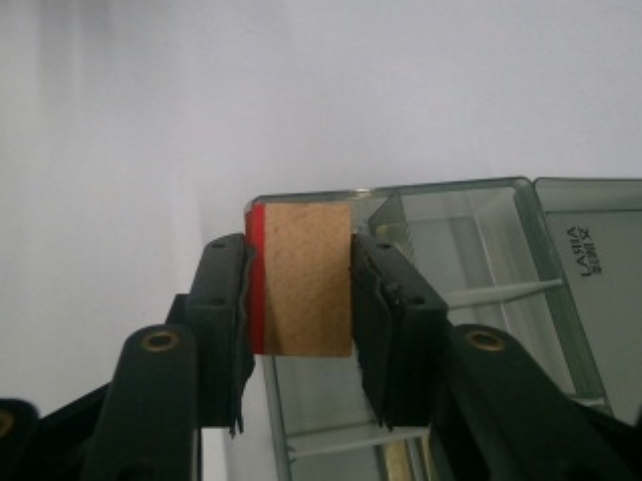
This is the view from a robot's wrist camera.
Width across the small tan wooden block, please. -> 1.6 centimetres.
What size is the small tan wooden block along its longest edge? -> 3.0 centimetres.
